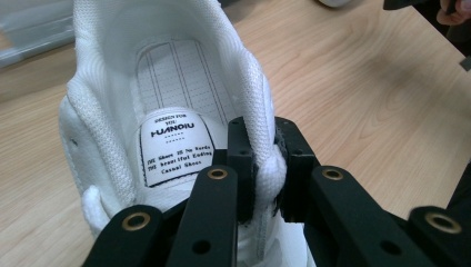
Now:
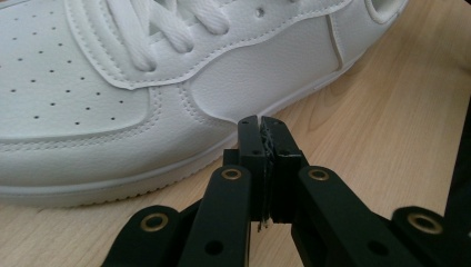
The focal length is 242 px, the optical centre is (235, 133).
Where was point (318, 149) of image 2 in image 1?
[365, 150]
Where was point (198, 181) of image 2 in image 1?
hidden
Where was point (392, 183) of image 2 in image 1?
[411, 183]
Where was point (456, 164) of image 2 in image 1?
[459, 184]
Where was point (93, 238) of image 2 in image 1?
hidden
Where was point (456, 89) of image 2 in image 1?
[467, 135]
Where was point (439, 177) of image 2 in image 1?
[445, 189]
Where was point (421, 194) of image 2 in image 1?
[430, 195]
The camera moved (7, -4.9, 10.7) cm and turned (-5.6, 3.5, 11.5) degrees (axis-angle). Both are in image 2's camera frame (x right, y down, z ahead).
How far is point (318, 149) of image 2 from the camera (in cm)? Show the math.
In image 1: (365, 150)
Lens distortion: small
With the camera's turn undone = (365, 150) rotated by (5.6, -3.5, -11.5) degrees = (345, 102)
Parallax in y = 102 - 149 = -47 px
Pixels from centre = 102 - 133 = -31 px
Depth = (focal length * move down - pixels from centre * move ahead) / parallax = (242 * (-4.9) - (-31) * 10.7) / (-47) = (-1185.8 - (-331.7)) / (-47) = -854.1 / (-47) = 18.2 cm
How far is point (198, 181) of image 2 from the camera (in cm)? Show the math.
In image 1: hidden, so can't triangulate
Depth by eye ~ 14.9 cm
